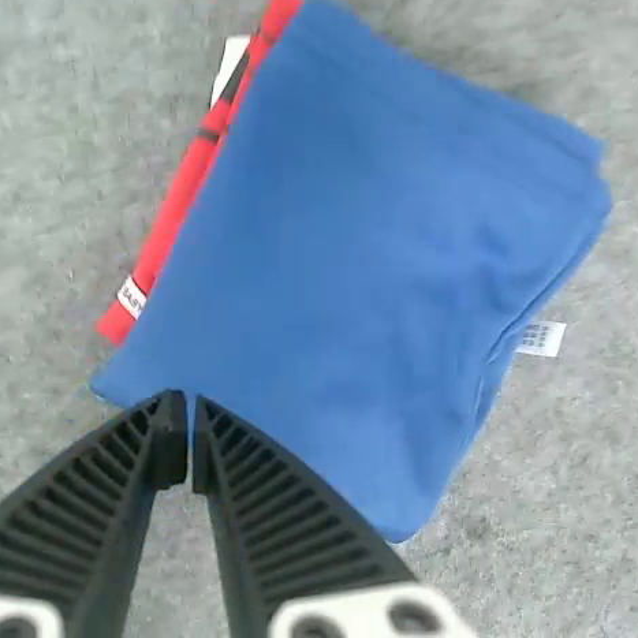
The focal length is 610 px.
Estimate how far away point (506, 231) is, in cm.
23.3
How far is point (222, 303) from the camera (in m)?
0.232
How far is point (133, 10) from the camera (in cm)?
27.2
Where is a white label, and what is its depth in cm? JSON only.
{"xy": [543, 336], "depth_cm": 24.1}
